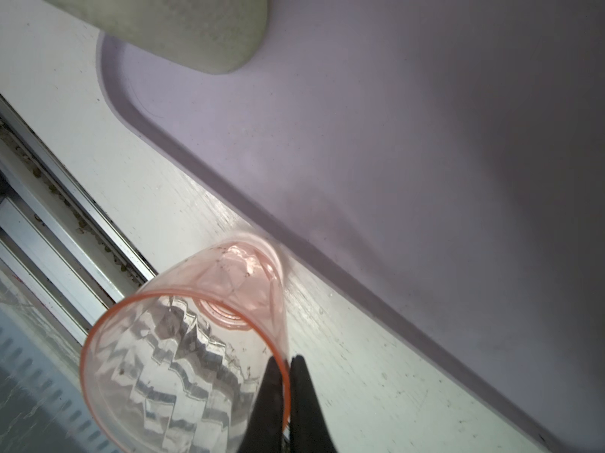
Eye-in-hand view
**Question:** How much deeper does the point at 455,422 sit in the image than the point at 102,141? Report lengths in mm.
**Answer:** 26 mm more distance.

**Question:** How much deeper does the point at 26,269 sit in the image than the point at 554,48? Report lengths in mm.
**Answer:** 50 mm more distance.

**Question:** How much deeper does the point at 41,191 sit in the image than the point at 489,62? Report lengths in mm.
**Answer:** 40 mm more distance.

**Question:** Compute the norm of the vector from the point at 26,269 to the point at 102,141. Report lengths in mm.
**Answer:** The distance is about 116 mm.

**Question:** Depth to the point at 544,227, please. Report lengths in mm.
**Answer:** Its depth is about 146 mm.

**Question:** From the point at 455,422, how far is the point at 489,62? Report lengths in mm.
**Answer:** I get 205 mm.

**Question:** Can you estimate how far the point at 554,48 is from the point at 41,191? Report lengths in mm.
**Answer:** It comes to 315 mm.

